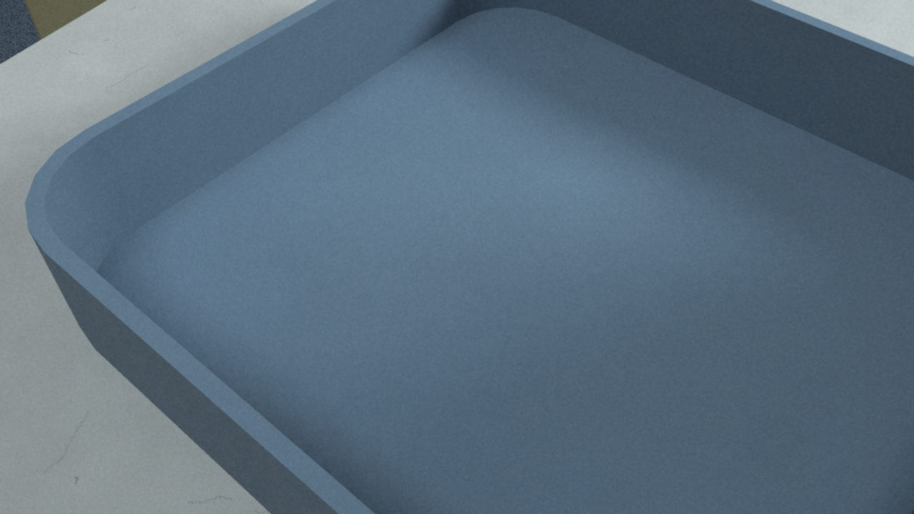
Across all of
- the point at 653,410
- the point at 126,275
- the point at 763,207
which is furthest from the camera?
the point at 763,207

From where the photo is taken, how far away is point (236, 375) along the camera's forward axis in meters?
0.313

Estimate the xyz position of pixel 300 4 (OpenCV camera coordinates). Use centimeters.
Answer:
(-8.7, -14.1, 48.1)

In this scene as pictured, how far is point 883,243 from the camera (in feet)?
1.178

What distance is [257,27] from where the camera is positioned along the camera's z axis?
1.530ft

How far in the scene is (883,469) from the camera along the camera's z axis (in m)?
0.290

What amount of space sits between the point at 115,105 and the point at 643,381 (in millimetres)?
284

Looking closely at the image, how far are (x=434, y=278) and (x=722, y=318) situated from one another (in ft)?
0.371

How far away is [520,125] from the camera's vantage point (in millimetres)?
408

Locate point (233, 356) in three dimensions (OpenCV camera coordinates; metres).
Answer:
(-0.082, 0.037, 0.319)

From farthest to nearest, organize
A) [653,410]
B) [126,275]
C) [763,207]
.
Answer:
[763,207] → [126,275] → [653,410]

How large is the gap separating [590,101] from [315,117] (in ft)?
0.437

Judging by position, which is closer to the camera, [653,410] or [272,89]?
[653,410]

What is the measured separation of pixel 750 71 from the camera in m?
0.409

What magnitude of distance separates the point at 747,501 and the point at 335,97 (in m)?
0.259

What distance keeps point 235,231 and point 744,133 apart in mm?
237

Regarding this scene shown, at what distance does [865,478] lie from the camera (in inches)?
11.33

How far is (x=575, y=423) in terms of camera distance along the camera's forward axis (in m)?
0.301

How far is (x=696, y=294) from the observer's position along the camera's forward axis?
13.39 inches

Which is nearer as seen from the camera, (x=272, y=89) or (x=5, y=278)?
(x=5, y=278)

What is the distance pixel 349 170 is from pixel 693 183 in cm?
15.3

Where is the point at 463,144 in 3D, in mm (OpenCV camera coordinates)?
(3, -52, 399)
